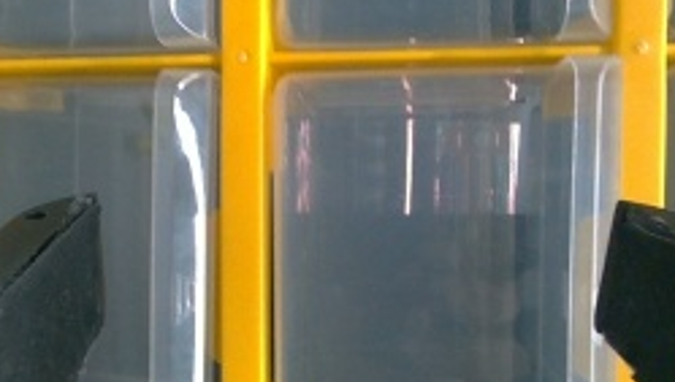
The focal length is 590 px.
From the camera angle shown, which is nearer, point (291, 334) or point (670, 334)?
point (670, 334)

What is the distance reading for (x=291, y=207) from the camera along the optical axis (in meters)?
0.152

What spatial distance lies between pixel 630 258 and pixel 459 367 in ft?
0.244

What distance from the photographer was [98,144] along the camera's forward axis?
0.524 ft

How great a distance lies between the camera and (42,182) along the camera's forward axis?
0.534 feet

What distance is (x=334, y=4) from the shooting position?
15.3 cm

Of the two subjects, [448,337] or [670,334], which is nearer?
[670,334]

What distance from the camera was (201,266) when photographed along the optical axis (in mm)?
151

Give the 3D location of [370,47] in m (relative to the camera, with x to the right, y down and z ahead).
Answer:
(0.008, -0.037, 0.152)

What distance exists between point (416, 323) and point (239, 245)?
5.0 cm

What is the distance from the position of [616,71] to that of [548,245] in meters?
0.044

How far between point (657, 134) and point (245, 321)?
0.358 ft

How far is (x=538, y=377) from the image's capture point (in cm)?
15.5

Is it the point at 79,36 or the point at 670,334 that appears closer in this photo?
the point at 670,334

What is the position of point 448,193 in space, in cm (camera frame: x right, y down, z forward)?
(2.8, 0.1, 15.2)

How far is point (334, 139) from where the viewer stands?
15.2cm

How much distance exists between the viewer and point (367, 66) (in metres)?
0.151

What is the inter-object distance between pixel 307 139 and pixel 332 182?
1.3cm

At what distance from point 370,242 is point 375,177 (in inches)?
0.66

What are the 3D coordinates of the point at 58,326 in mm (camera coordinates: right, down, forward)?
(-38, 18, 77)

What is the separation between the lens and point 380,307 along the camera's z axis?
6.09 inches
